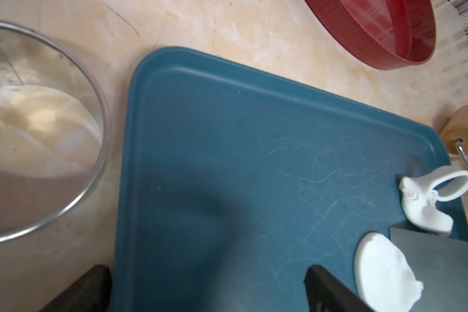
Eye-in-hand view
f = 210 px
the blue tray at column 264, row 167 z distance from camera = 6 inches
the blue tray at column 264, row 167 lateral side = Right
